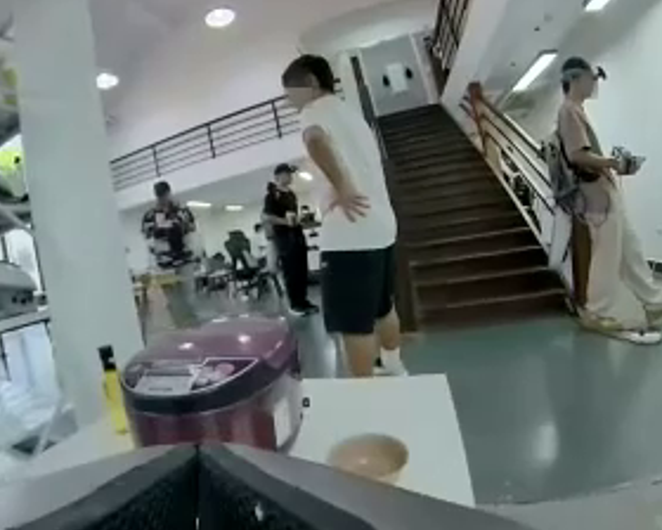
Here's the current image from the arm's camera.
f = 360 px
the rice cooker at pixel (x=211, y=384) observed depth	0.409 metres
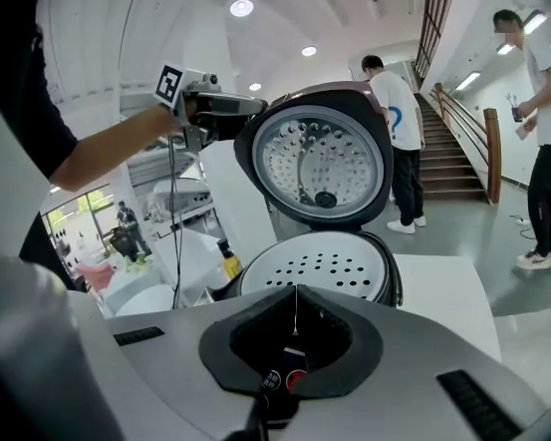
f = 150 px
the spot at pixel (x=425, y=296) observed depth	0.240 metres
